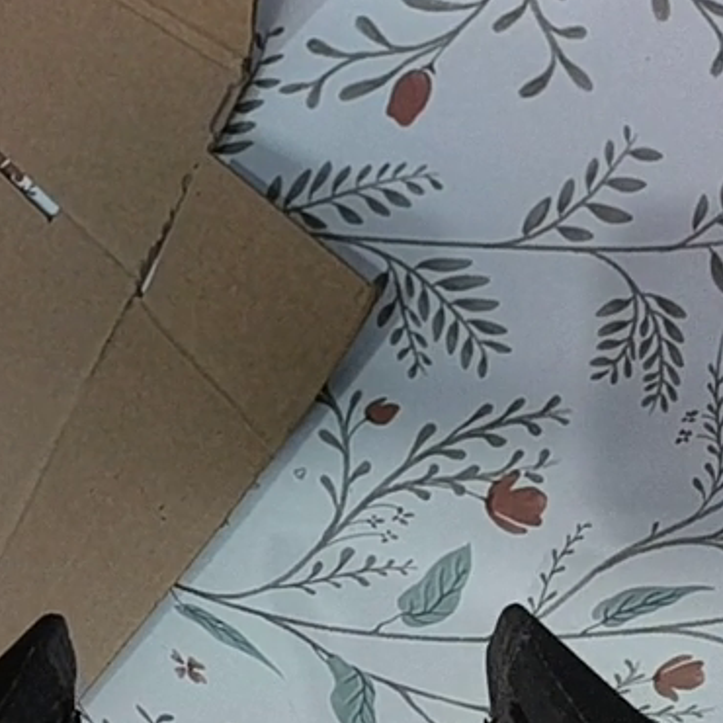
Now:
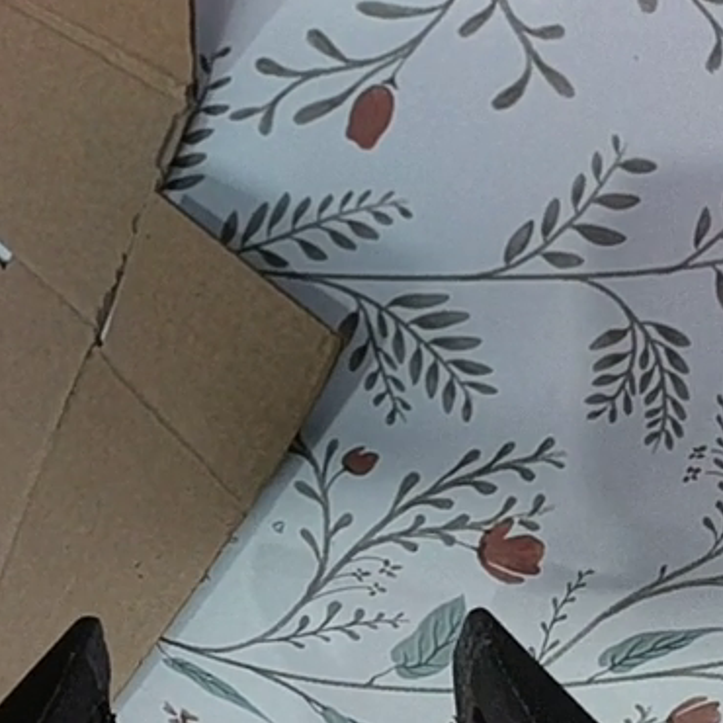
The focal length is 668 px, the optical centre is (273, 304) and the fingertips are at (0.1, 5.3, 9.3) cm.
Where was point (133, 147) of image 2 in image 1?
[188, 112]
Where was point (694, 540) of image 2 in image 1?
[684, 499]
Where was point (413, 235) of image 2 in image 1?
[442, 205]
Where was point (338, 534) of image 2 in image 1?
[356, 482]
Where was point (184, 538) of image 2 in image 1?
[211, 480]
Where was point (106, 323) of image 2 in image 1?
[149, 274]
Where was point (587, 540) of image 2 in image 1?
[586, 494]
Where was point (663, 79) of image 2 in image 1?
[671, 79]
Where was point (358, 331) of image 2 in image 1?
[387, 289]
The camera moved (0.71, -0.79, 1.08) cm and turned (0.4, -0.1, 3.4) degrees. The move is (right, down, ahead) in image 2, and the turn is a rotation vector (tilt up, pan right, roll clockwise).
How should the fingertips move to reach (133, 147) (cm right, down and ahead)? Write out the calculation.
Same point in image 1: (188, 112)
Lens distortion: small
Without the rotation = (188, 112) rotated by (-0.4, 0.1, -3.4) degrees = (178, 122)
Disparity in x = 178 − 133 = 45 px
Pixels from centre = 178 − 273 = -95 px
Depth = (focal length × move right − pixels from centre × move ahead) ÷ disparity = (668 × 0.71 − (-95) × 1.08) ÷ 45 = (474.28 − (-102.6)) ÷ 45 = 576.88 ÷ 45 = 12.8 cm
Right of the camera = (x − centre x) × depth ÷ focal length = (133 − 273) × 12.8 ÷ 668 = -2.7 cm
Down from the camera = (y − centre y) × depth ÷ focal length = (147 − 304) × 12.8 ÷ 668 = -3.0 cm
Offset = (right, down, depth) − fingertips = (-2.7, -3.0, 12.8) − (0.1, 5.3, 9.3) = (-2.8, -8.3, 3.5) cm
Is that point where the fingertips would close? no
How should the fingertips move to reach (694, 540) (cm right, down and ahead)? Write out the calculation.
Same point in image 1: (684, 499)
Lens distortion: too large to triangulate
Depth ≈ 9.4 cm
Right of the camera ≈ 7.2 cm
Down from the camera ≈ 4.0 cm
Offset = (right, down, depth) − fingertips = (7.2, 4.0, 9.4) − (0.1, 5.3, 9.3) = (7.1, -1.3, 0.1) cm
Is that point where the fingertips would close? no
